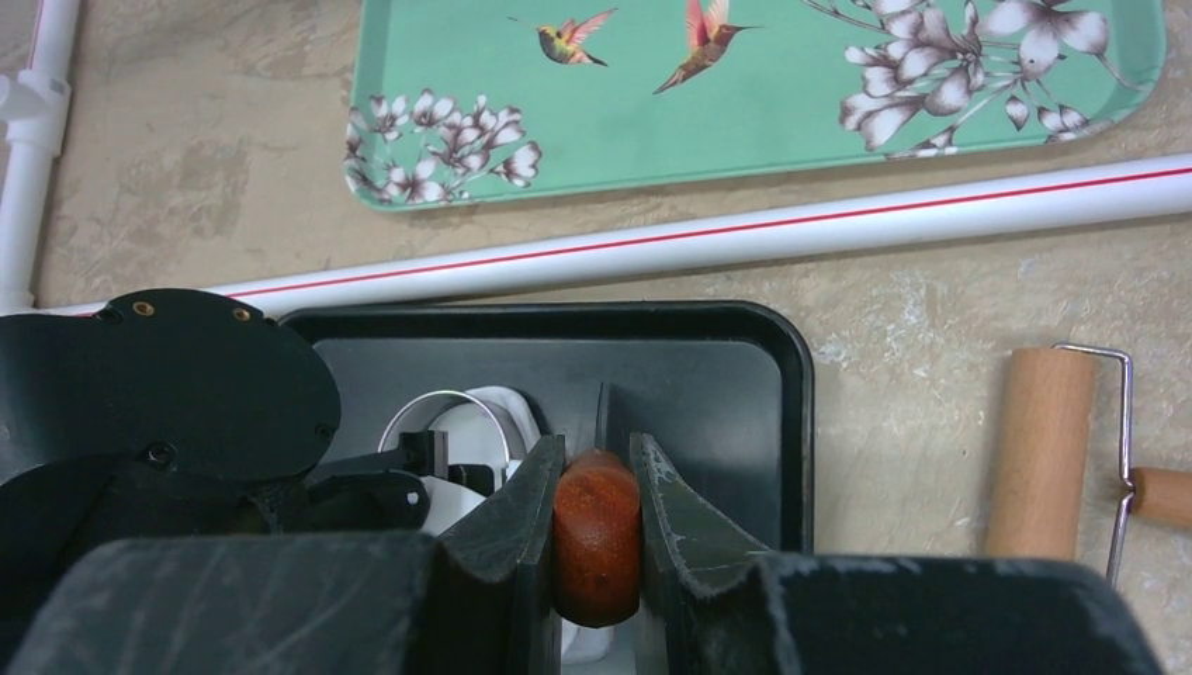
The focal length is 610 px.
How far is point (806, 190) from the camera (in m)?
0.325
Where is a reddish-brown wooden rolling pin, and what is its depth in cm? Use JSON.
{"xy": [598, 499], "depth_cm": 11.1}
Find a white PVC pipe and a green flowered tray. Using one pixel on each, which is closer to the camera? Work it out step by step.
White PVC pipe: pixel (1128, 190), depth ≈ 25.7 cm
Green flowered tray: pixel (527, 97), depth ≈ 38.5 cm
Comparison: 25.7 < 38.5
Answer: white PVC pipe
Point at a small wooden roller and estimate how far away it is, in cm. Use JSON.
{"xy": [1053, 371], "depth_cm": 25.2}
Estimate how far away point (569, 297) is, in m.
0.356
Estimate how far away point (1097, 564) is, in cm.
25.9
